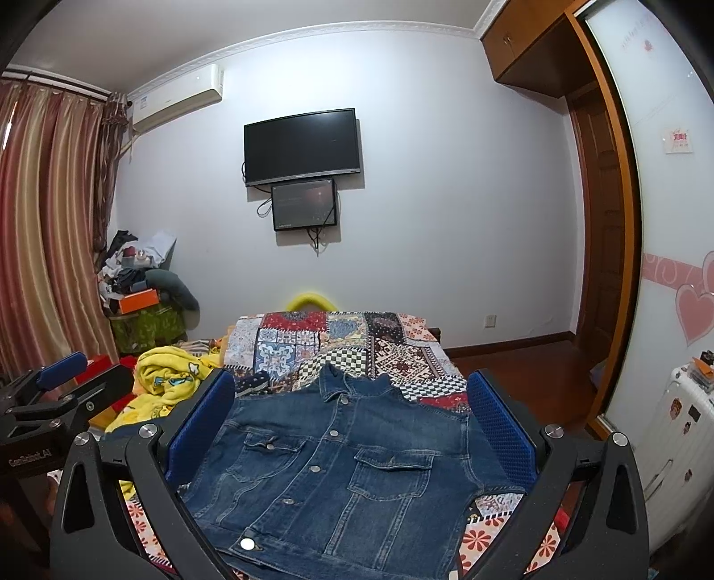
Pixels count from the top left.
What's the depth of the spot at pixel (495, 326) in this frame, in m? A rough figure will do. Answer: 1.8m
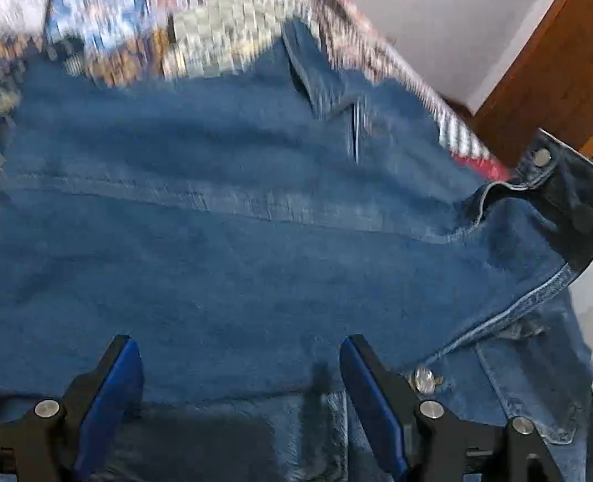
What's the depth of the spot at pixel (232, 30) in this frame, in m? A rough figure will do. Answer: 0.3m
